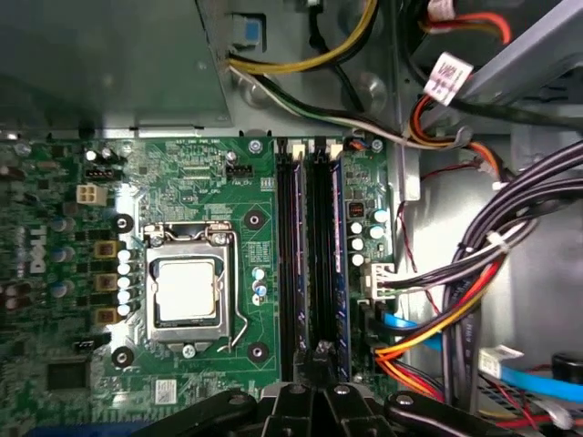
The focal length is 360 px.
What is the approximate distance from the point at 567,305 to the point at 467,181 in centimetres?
10.6

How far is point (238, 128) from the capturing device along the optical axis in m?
0.22

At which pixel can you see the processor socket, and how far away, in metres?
(187, 291), 0.199 metres

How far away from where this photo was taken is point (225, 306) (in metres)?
0.20

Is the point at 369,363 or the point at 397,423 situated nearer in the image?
the point at 397,423

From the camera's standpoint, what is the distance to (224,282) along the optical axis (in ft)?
0.66

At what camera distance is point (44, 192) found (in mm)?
203

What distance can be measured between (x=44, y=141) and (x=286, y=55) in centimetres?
15.3

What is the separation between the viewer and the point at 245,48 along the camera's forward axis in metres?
0.23

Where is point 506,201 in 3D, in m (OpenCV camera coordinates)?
(0.099, -0.010, 0.164)

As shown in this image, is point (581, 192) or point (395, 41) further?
point (395, 41)

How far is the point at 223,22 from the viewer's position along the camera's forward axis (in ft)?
0.59

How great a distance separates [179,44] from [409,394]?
141 mm

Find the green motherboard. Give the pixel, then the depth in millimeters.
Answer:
(192, 182), 209 millimeters

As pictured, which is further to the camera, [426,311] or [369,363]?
[426,311]

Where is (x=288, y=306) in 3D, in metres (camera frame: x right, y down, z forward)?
(-0.001, 0.047, 0.203)

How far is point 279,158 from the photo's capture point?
0.687 feet

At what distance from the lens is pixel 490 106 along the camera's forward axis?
0.15m

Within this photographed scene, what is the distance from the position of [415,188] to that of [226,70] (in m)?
0.13
